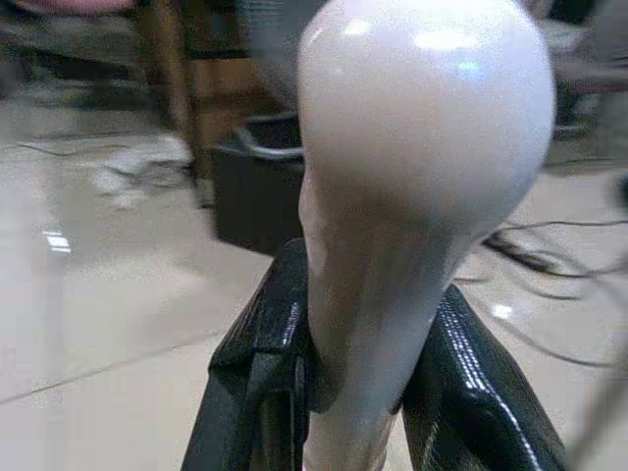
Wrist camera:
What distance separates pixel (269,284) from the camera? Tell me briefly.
Maybe 7.0cm.

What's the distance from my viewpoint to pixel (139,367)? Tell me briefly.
Approximately 79.2cm.

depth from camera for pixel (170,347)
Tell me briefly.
I'd say 82.2cm.

